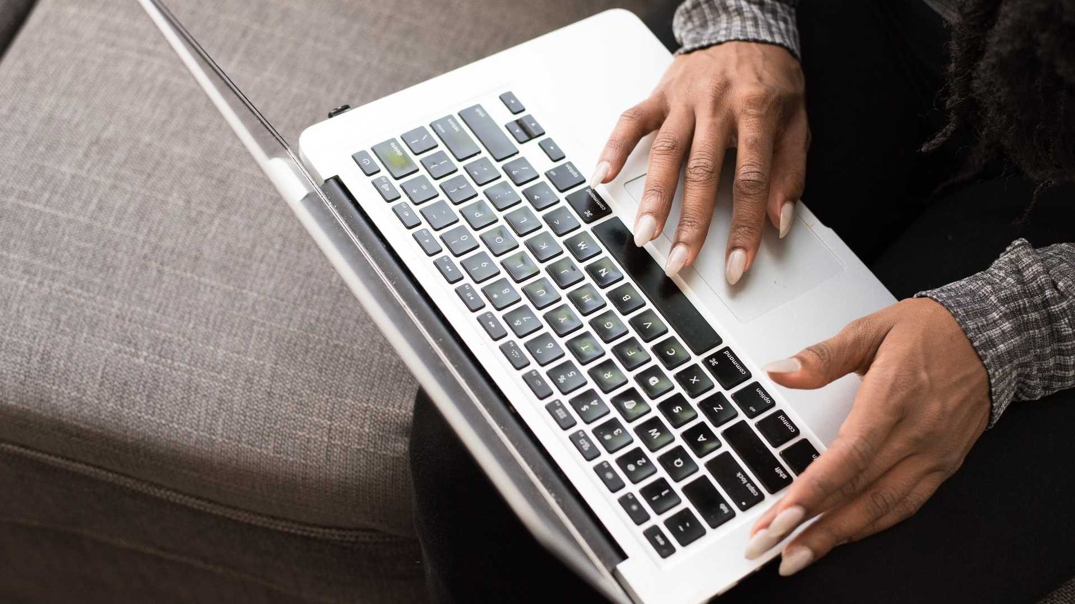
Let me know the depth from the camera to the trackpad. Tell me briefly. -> The camera depth at the trackpad is 75.3 cm.
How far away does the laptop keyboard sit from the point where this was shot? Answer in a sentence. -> Measured from the camera, the laptop keyboard is 71.9 cm away.
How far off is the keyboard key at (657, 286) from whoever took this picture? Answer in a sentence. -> Seen from the camera, the keyboard key at (657, 286) lies at a depth of 73.4 cm.
